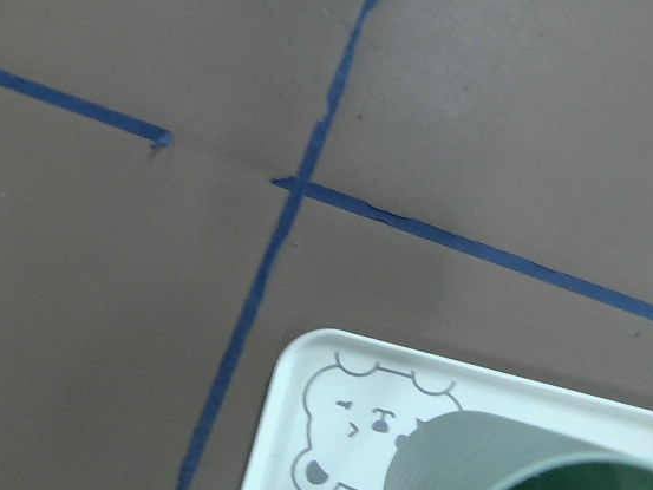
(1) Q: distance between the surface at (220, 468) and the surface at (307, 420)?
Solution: 2.4 in
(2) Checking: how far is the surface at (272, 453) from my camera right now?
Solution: 13.3 in
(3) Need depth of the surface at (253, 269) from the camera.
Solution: 13.8 in
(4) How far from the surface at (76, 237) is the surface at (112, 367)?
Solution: 3.3 in
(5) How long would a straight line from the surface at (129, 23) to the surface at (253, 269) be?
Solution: 7.2 in
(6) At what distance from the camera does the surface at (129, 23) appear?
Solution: 14.2 in
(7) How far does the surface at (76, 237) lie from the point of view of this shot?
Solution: 13.7 in
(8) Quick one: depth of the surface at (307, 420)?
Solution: 13.4 in
